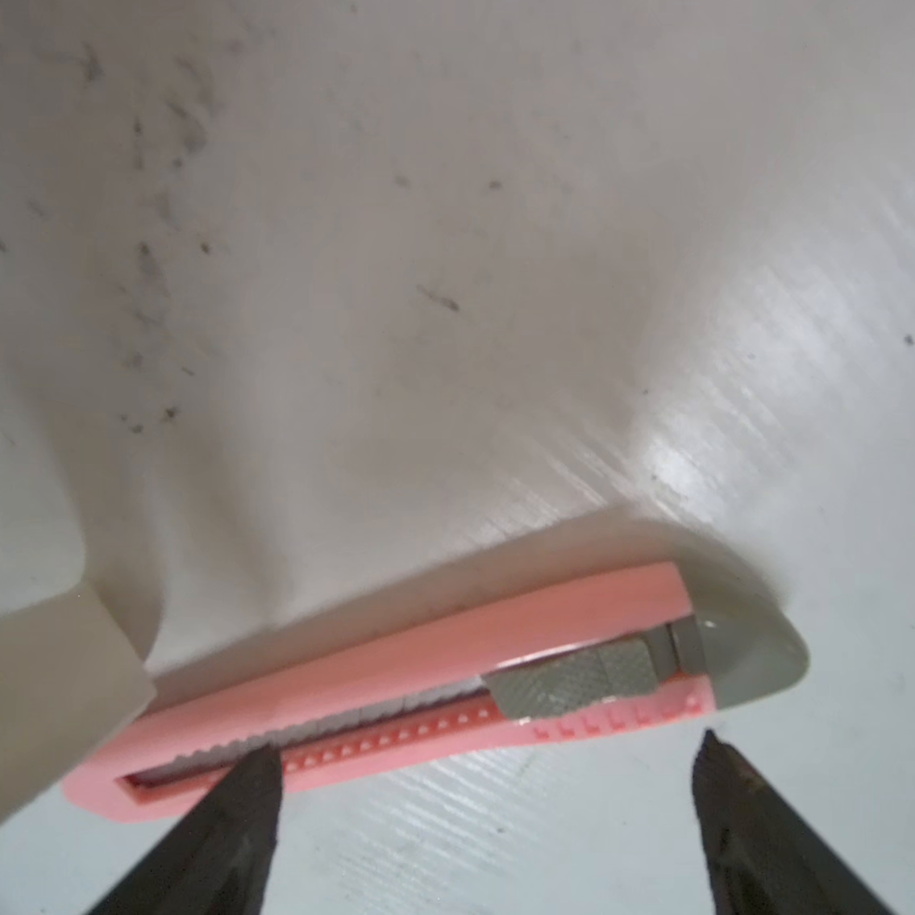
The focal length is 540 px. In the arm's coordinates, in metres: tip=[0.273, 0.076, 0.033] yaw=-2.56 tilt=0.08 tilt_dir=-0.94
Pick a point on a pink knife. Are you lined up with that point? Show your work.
Pink knife: pixel (405, 695)
Going straight down, the gripper lands at: (481, 723)
Gap right in the picture: about -0.016 m
Gap up in the picture: about 0.002 m
Picture right, in the arm's axes = (cos(yaw), sin(yaw)) = (cos(-2.56), sin(-2.56)) = (-0.836, -0.549)
Picture up, in the arm's axes = (-sin(yaw), cos(yaw)) = (0.549, -0.836)
Move = gap right * picture right + gap up * picture up = -0.016 * (-0.836, -0.549) + 0.002 * (0.549, -0.836) = (0.014, 0.007) m
Goal = tip + move = (0.273, 0.076) + (0.014, 0.007) = (0.287, 0.083) m
Distance to move = sqrt(0.014^2 + 0.007^2) = 0.016 m
Lined up (within 0.02 m)? 0.016 < 0.02, so yes
